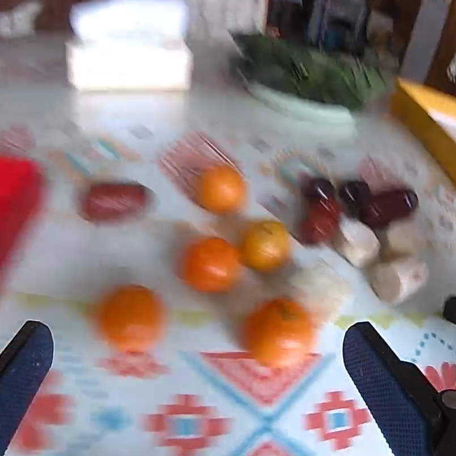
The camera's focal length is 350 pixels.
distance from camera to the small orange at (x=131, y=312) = 6 in
